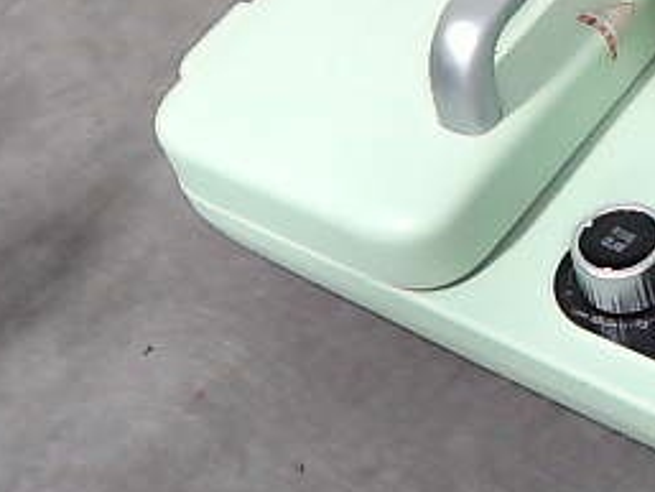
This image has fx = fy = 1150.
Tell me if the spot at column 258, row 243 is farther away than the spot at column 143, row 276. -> nope
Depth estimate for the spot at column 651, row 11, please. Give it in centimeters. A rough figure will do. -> 44 cm
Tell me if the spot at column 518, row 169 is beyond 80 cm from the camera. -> nope
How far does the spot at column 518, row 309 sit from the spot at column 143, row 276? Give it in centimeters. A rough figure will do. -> 22 cm
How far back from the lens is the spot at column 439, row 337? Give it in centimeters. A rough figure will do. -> 43 cm
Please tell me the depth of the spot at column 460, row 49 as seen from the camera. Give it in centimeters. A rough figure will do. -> 40 cm
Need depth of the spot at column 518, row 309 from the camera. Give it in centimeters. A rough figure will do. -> 40 cm
